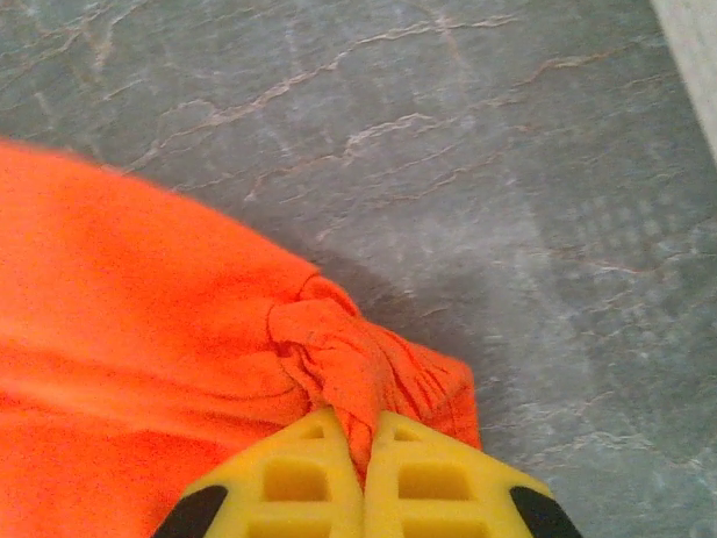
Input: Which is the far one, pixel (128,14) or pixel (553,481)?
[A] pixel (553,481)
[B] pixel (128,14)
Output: B
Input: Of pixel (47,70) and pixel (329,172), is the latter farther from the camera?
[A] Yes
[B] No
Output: B
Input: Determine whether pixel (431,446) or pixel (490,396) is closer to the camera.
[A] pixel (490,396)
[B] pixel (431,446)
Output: B
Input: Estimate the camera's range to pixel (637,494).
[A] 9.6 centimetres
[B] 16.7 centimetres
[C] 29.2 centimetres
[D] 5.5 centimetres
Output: B
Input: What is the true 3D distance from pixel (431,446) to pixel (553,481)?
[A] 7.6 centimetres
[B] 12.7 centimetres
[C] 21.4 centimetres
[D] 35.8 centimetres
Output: B
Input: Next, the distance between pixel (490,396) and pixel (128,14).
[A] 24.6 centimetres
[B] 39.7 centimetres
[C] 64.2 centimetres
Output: A
